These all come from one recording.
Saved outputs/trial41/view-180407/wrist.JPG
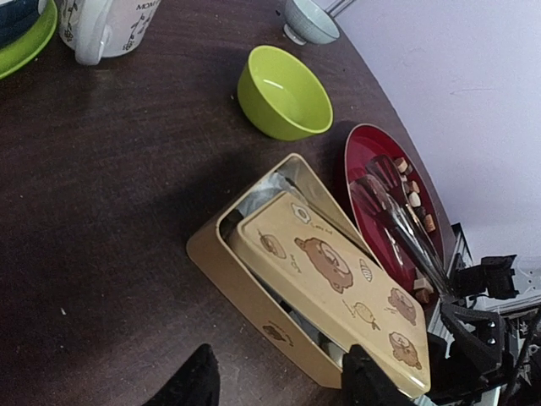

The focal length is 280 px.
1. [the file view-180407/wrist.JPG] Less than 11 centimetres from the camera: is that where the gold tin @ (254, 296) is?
no
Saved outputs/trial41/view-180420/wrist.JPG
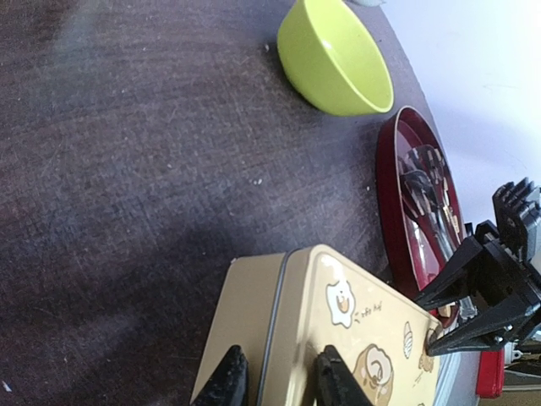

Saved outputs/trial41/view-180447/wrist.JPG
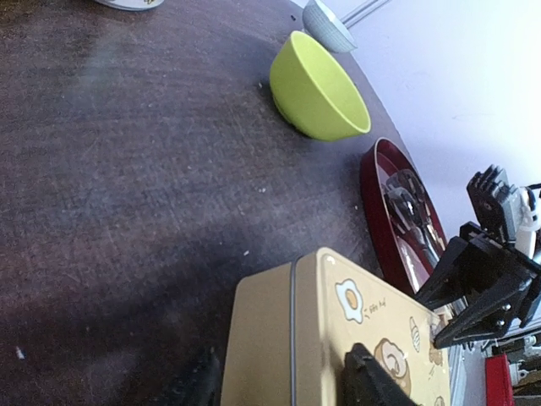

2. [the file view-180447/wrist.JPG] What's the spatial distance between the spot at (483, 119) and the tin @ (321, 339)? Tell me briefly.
Around 74.0 centimetres, point to point.
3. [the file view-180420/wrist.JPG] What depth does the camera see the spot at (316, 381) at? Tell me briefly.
The camera is 8.3 centimetres from the spot at (316, 381).
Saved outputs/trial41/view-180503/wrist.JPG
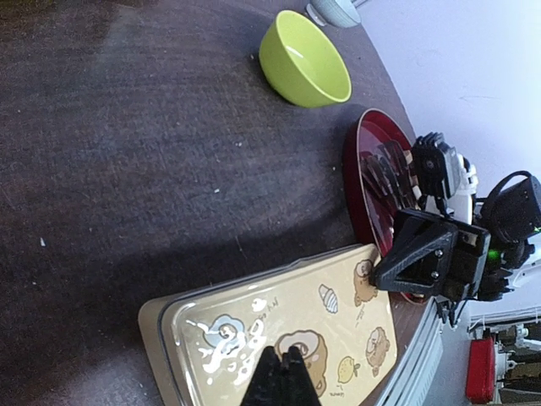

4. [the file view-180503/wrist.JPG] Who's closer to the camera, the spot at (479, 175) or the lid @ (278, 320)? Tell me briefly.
Going with the lid @ (278, 320).
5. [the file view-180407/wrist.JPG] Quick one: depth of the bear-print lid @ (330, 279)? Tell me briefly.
The camera is 19.3 centimetres from the bear-print lid @ (330, 279).
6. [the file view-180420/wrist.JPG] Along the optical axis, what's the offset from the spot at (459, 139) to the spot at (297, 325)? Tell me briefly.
-50.1 centimetres, approximately.
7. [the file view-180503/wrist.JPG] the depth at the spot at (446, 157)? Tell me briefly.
Somewhere near 19.7 centimetres.
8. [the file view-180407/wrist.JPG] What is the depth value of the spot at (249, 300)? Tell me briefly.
It's about 18.8 centimetres away.
